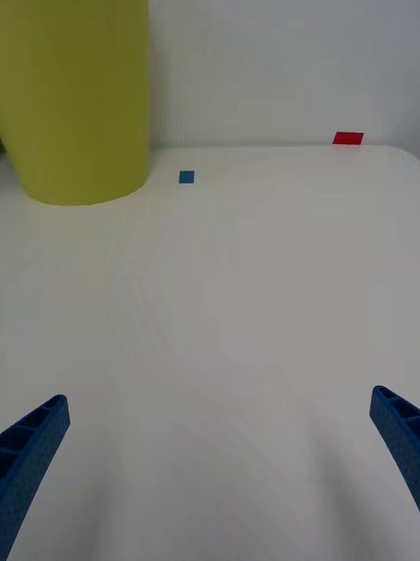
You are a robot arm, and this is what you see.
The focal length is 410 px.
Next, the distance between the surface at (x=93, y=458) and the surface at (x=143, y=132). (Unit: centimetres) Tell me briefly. The 3D distance between the surface at (x=93, y=458) and the surface at (x=143, y=132) comes to 36 cm.
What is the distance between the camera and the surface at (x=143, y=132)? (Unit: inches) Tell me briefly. The camera sees the surface at (x=143, y=132) at a depth of 19 in.
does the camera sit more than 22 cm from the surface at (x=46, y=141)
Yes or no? yes
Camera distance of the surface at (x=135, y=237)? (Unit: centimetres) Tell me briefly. Looking through the camera, the surface at (x=135, y=237) is about 41 cm away.
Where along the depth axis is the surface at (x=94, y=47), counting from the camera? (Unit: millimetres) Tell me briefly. The surface at (x=94, y=47) lies at roughly 367 mm from the camera.
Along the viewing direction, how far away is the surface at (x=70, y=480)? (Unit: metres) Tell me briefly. From the lens, the surface at (x=70, y=480) is about 0.22 m away.
